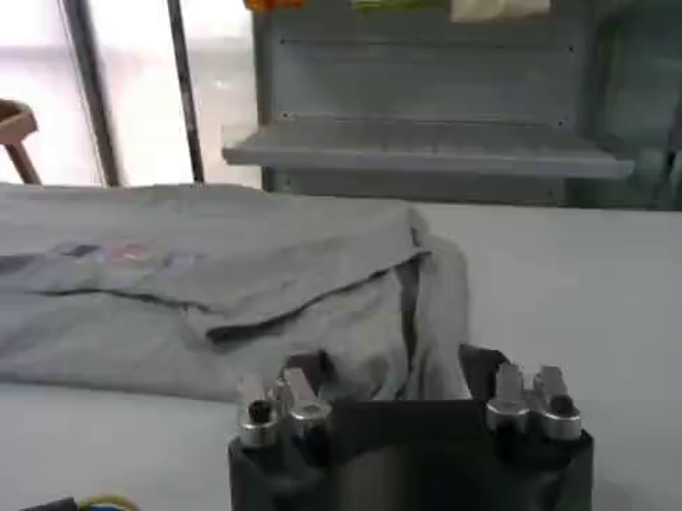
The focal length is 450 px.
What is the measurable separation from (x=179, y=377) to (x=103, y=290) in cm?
11.5

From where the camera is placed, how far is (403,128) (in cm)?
123.1

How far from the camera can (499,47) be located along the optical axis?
4.004 feet

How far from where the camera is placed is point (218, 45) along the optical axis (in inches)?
61.54

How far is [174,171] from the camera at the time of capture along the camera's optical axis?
1.786 metres

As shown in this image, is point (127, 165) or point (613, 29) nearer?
point (613, 29)

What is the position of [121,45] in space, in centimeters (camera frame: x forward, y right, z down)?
(163.6, -75.2, -72.5)

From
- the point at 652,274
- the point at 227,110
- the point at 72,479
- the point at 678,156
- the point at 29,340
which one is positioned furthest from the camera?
the point at 227,110

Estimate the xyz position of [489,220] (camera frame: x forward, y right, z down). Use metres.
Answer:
(0.440, 0.148, -0.035)

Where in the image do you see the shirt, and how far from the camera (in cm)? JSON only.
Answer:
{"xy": [379, 313], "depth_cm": 28.4}

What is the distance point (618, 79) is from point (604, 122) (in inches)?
4.23

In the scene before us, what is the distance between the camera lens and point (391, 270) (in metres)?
0.329

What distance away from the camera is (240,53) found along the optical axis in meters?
1.559

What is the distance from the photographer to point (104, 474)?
0.625 feet

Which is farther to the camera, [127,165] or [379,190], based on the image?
[127,165]

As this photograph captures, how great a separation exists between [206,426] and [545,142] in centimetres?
111.7

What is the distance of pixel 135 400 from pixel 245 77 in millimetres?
1517

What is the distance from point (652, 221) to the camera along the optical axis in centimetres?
43.0
